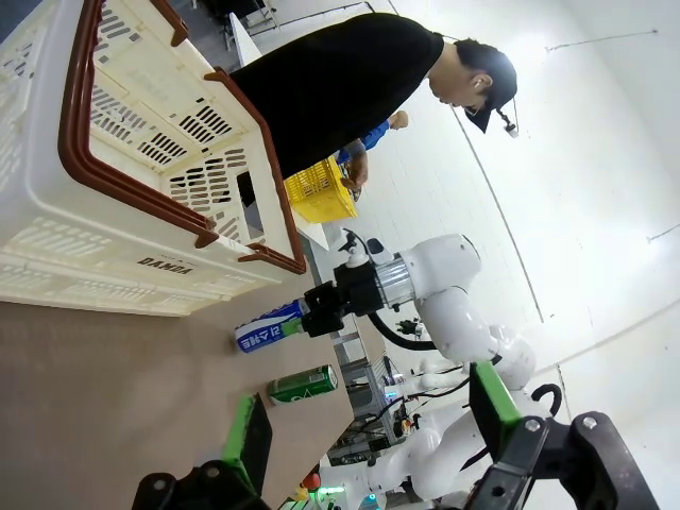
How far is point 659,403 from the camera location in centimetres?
348.6

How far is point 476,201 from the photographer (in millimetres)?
4694

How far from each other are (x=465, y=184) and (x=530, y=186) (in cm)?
85.8

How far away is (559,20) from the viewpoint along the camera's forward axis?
4210 millimetres

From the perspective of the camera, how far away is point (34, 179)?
5.61 inches

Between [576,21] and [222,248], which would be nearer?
[222,248]

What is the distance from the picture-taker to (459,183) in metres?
4.776

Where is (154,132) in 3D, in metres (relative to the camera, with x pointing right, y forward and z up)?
(-0.280, 0.483, 0.207)

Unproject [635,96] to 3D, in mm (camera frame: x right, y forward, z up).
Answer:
(3979, 3806, 2468)

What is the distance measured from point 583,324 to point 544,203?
159.3cm

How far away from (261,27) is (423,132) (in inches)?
114.40

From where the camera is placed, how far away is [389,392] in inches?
110.81

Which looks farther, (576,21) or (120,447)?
(576,21)

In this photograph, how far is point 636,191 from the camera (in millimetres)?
3853

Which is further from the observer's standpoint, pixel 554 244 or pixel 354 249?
pixel 554 244

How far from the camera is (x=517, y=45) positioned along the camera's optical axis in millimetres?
4437

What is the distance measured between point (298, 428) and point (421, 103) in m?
5.149

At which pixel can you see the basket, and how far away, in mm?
(73,227), 191 mm
